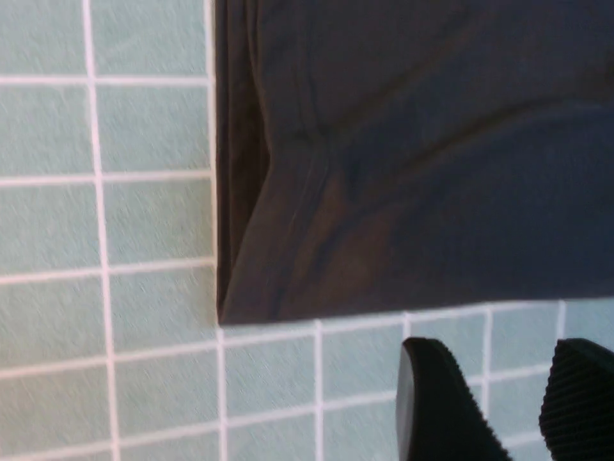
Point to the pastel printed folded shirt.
I don't see any pastel printed folded shirt in this image.

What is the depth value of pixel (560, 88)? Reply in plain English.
Maybe 0.300m.

